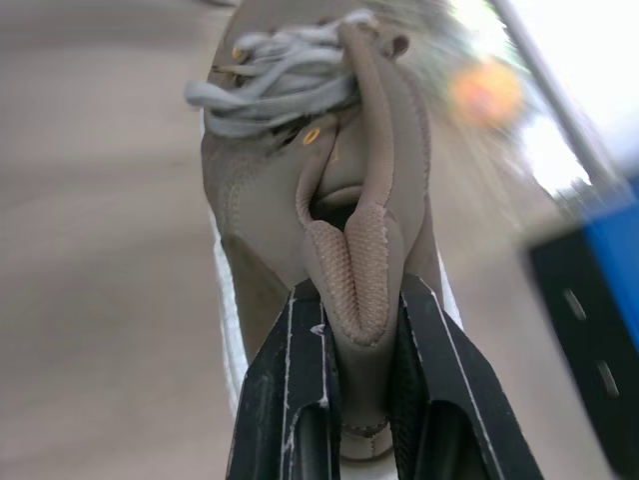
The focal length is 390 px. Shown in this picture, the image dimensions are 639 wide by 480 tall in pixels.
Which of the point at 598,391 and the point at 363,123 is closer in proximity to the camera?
the point at 363,123

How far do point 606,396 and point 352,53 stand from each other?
517mm

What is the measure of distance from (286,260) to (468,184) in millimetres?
489

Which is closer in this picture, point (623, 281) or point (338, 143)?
point (338, 143)

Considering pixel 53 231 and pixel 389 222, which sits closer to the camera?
pixel 389 222

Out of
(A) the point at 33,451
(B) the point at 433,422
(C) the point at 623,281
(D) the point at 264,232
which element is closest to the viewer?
(B) the point at 433,422

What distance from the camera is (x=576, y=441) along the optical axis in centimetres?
45.1

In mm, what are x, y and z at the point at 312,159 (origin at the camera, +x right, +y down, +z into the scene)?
(-2, -24, 115)

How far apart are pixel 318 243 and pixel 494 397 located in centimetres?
4.0

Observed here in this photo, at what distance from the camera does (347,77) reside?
0.122 m

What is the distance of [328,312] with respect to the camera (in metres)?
0.071

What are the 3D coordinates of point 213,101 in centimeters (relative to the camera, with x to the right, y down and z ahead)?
(-3.6, -4.8, 13.5)

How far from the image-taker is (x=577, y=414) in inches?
18.37

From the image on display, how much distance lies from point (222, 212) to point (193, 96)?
49 millimetres

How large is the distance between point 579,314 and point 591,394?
3.78 inches

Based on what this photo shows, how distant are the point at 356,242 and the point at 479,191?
1.668 feet

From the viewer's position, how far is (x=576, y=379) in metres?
0.480

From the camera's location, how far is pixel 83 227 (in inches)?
12.42

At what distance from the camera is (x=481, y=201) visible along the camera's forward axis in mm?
528

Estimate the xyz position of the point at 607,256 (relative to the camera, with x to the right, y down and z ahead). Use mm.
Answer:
(327, 17, 435)

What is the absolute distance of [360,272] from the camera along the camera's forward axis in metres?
0.073

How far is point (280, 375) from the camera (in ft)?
0.203

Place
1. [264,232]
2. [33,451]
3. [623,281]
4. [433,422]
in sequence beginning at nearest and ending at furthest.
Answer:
[433,422] → [264,232] → [33,451] → [623,281]
